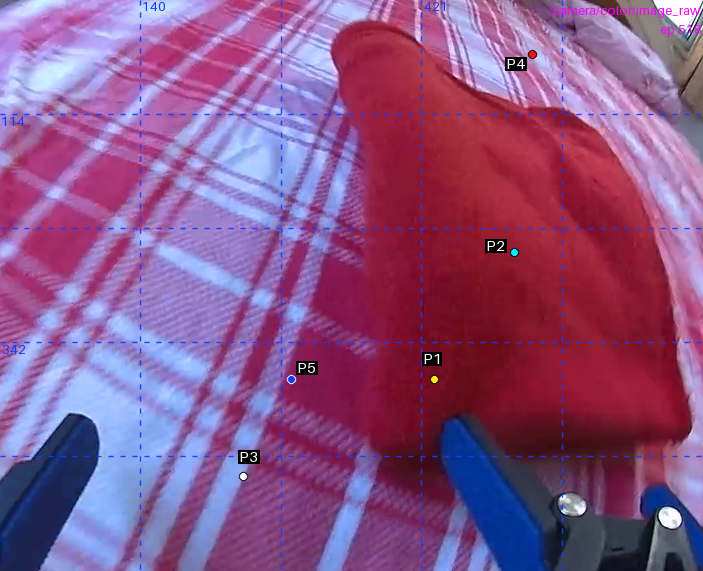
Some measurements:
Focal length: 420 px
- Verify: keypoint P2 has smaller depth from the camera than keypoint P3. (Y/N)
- N
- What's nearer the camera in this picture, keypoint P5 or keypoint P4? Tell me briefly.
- I'd say keypoint P5.
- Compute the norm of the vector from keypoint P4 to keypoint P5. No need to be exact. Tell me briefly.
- 74 centimeters
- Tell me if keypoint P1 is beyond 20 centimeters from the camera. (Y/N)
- N
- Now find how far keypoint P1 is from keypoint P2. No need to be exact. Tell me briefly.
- My estimate is 6 centimeters.
